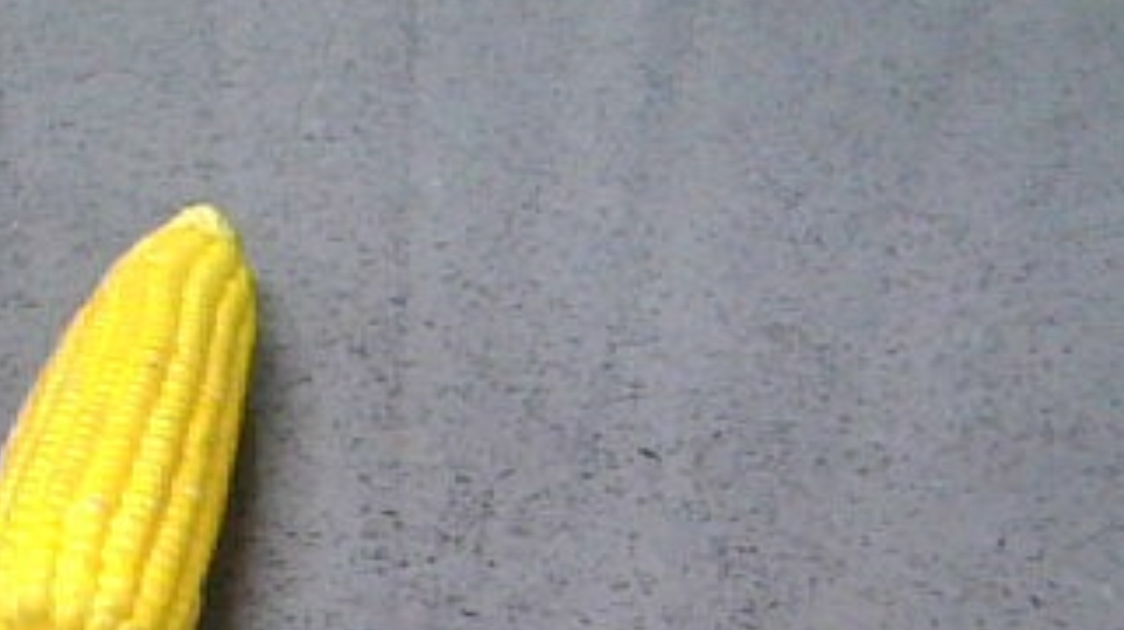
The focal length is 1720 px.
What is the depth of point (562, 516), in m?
0.42
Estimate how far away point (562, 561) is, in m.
0.41
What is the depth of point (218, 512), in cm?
37.8
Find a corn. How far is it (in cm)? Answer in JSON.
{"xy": [71, 582], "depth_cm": 32.6}
